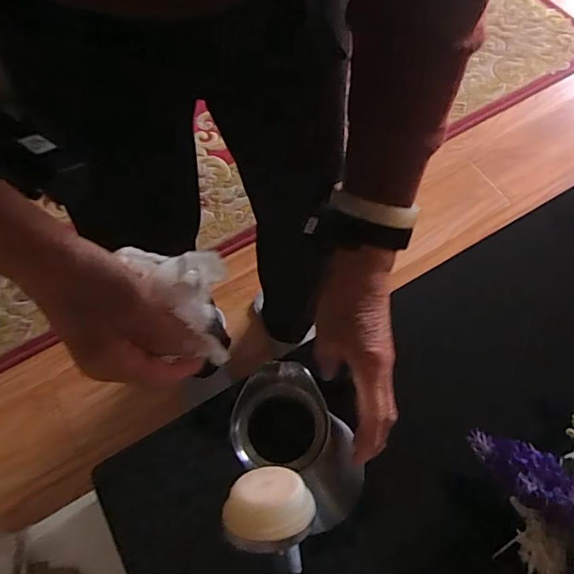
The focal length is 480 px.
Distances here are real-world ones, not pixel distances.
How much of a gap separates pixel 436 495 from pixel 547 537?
0.379 meters

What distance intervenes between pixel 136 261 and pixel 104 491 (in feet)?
1.243

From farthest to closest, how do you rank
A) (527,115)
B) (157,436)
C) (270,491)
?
(527,115) > (157,436) > (270,491)

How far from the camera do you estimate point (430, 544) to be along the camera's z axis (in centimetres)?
73.6

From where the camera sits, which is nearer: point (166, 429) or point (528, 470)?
point (528, 470)

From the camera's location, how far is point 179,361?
347mm

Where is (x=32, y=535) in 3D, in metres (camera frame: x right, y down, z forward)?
(-0.332, 0.329, 0.654)

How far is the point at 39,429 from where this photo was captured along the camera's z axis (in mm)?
1117

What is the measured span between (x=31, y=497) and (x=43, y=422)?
0.520 feet

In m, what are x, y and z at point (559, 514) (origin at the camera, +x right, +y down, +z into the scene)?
(0.251, 0.209, 0.419)

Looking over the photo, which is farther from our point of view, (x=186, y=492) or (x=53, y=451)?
(x=53, y=451)

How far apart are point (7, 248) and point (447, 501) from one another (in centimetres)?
73.7

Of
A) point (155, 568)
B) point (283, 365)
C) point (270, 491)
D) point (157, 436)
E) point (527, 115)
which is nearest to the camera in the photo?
point (270, 491)

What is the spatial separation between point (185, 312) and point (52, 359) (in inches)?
37.73

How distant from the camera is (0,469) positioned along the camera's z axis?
1080 mm

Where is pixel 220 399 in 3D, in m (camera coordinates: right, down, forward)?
(-0.087, 0.154, 0.658)

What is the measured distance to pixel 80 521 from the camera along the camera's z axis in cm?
64.1

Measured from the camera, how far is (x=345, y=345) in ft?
1.326

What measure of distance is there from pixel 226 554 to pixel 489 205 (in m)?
1.090

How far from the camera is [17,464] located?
3.562ft

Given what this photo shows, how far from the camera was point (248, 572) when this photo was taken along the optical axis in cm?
57.4

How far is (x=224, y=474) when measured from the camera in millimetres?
620

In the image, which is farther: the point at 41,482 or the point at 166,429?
the point at 41,482
